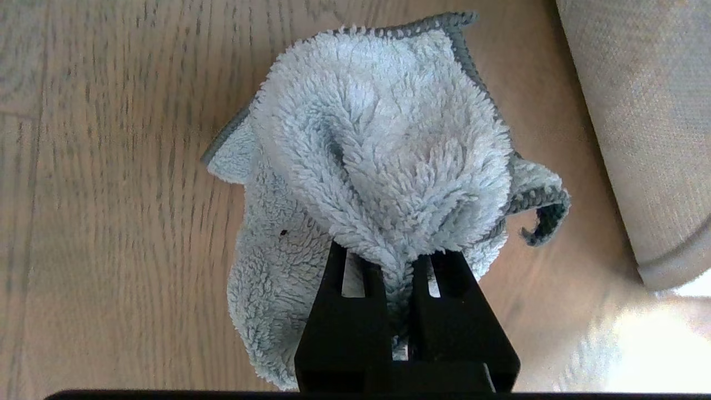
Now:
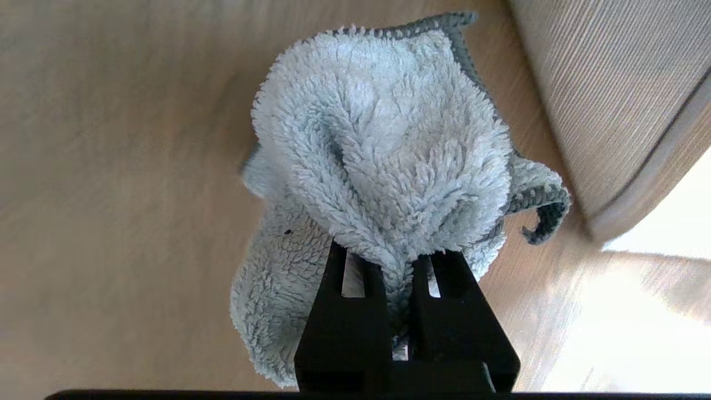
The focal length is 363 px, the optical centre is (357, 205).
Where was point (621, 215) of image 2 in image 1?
[679, 267]
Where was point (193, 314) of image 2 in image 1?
[245, 357]
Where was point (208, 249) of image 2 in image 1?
hidden
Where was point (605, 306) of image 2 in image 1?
[650, 351]
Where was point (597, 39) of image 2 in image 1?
[669, 97]
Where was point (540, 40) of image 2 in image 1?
[605, 94]
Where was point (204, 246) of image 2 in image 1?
hidden
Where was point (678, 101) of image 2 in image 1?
out of view
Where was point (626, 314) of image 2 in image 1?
[672, 360]
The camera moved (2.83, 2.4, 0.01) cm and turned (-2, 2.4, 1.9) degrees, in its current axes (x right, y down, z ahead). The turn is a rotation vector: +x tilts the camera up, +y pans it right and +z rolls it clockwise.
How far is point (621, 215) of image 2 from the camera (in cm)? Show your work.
Same point in image 1: (679, 267)
Lens distortion: small
With the camera's turn undone = (679, 267) rotated by (2, -2.4, -1.9) degrees = (653, 242)
Disparity in x = 653 − 621 = 32 px
Pixels from centre = 653 − 357 = 296 px
Depth = (focal length × move right − pixels from centre × move ahead) ÷ disparity = (363 × 2.83 − 296 × 0.01) ÷ 32 = (1027.29 − 2.96) ÷ 32 = 1024.33 ÷ 32 = 32.0 cm
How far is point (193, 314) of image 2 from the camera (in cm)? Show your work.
Same point in image 1: (245, 357)
Lens distortion: small
With the camera's turn undone = (245, 357) rotated by (2, -2.4, -1.9) degrees = (235, 348)
Disparity in x = 235 − 193 = 42 px
Pixels from centre = 235 − 357 = -122 px
Depth = (focal length × move right − pixels from centre × move ahead) ÷ disparity = (363 × 2.83 − (-122) × 0.01) ÷ 42 = (1027.29 − (-1.22)) ÷ 42 = 1028.51 ÷ 42 = 24.5 cm
